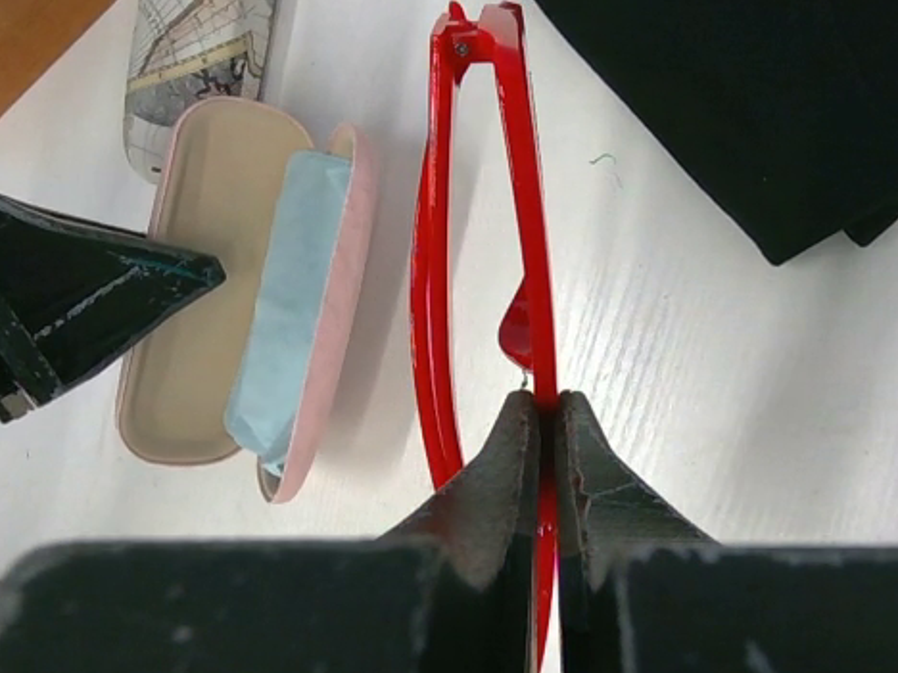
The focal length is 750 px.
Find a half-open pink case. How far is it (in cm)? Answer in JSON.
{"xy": [235, 144], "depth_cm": 31.8}
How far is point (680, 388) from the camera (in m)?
0.291
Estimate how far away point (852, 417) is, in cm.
26.7
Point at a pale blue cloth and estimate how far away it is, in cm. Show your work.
Location: (263, 403)
Edges: (251, 451), (322, 155)
Size in the image = sqrt((322 - 251)**2 + (451 - 155)**2) = 304 px
Actual size ~ 13.5 cm
Distance = focal length * actual size / size in the image = 750 * 13.5 / 304 = 33.3 cm
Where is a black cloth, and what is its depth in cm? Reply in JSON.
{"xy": [826, 29], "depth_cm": 25.9}
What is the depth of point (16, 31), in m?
0.403
